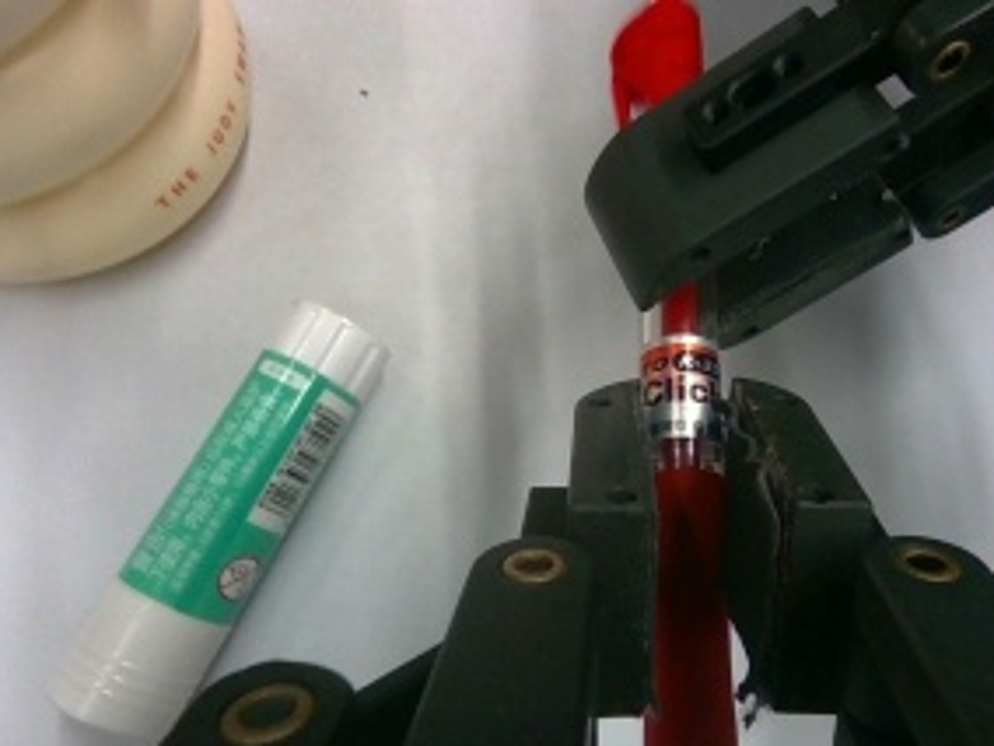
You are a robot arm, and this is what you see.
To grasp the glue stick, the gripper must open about 2.3 cm.
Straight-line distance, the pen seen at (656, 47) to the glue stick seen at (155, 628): 14.3 cm.
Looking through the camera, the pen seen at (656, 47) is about 10.7 cm away.
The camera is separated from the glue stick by 15.2 cm.
